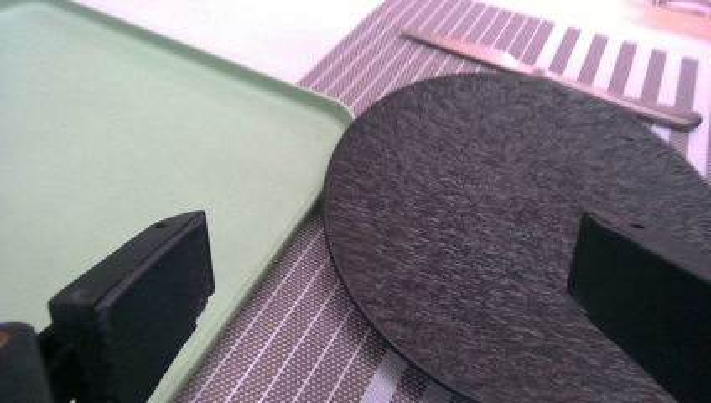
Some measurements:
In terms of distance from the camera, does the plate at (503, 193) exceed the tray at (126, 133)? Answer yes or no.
No
